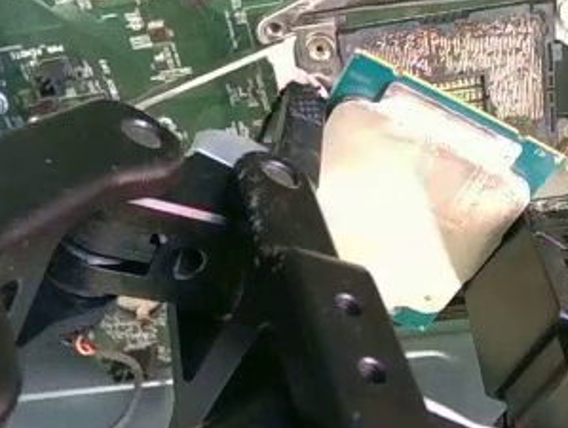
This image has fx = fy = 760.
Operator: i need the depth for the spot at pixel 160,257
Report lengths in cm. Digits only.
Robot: 10.5
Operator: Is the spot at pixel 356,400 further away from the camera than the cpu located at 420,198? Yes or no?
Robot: No.
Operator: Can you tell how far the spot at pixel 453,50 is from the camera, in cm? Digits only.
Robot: 20.6
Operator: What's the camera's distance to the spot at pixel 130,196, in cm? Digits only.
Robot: 9.9
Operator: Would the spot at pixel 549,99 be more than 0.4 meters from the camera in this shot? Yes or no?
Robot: No.
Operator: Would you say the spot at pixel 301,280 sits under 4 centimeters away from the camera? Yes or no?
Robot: No.
